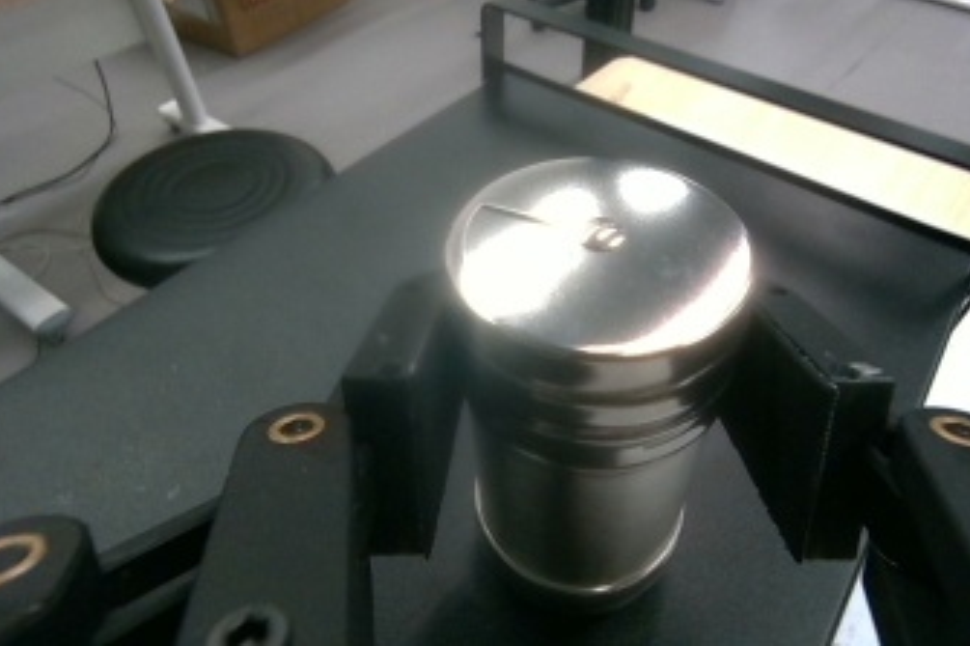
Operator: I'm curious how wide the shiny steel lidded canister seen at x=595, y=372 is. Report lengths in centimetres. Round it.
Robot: In reality, the shiny steel lidded canister seen at x=595, y=372 is 3 centimetres wide.
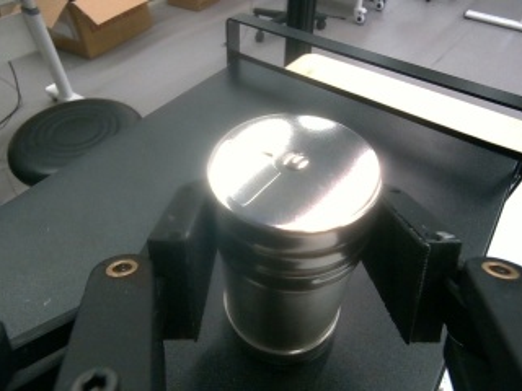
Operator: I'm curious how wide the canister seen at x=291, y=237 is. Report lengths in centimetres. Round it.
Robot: In reality, the canister seen at x=291, y=237 is 3 centimetres wide.
